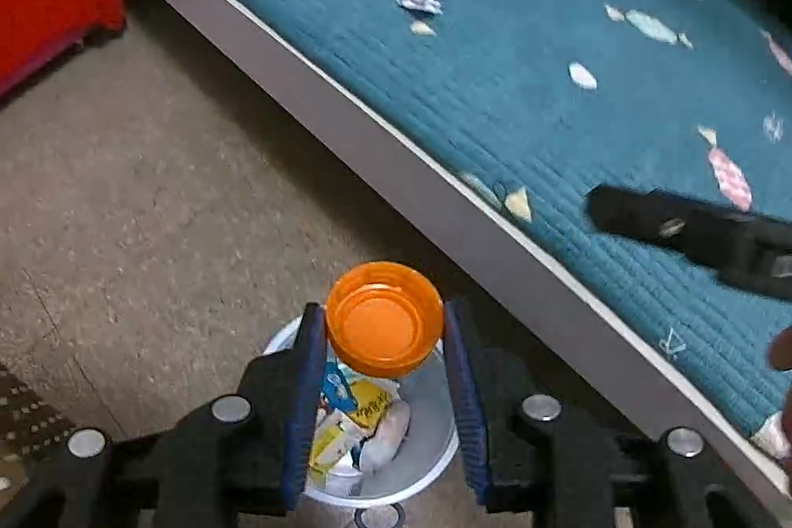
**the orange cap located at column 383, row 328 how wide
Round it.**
0.03m

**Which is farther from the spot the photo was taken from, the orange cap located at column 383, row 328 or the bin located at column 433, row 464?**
the bin

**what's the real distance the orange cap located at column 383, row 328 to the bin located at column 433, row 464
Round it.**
0.48m

